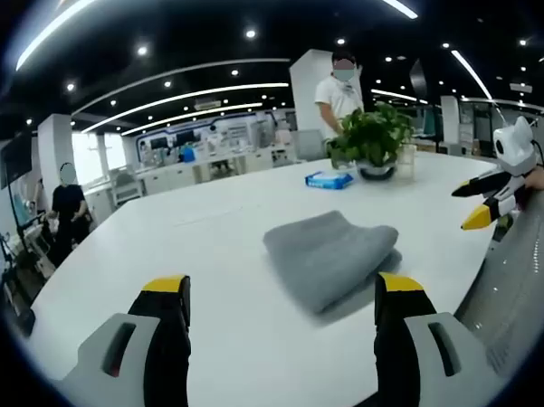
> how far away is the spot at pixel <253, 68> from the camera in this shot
3827 millimeters.
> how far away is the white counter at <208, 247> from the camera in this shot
416 millimeters.
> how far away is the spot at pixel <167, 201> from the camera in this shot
871 millimeters.
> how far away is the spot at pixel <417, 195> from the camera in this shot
494 millimeters.
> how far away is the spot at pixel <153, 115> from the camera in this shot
4786 millimeters.
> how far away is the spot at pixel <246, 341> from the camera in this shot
187 millimeters.
